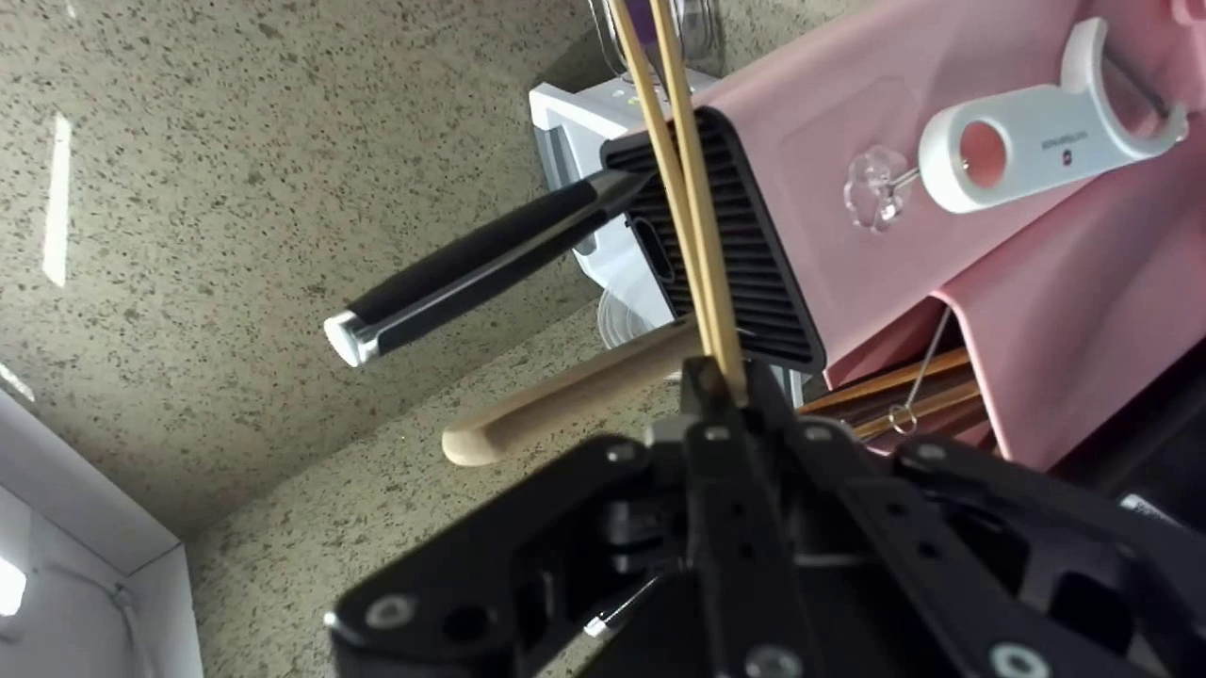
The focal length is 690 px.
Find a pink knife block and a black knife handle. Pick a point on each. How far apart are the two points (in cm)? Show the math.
Pink knife block: at (843, 153), depth ≈ 21.3 cm
Black knife handle: at (481, 269), depth ≈ 21.6 cm
Difference in the image plane ≈ 11.8 cm
Depth difference = 21.6 − 21.3 = 0.3 cm
Total distance = √(difference in the image plane² + depth difference²) = √(11.8² + 0.3²) = 11.8 cm
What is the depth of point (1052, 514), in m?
0.103
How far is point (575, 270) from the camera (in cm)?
73.8
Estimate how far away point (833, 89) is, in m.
0.208
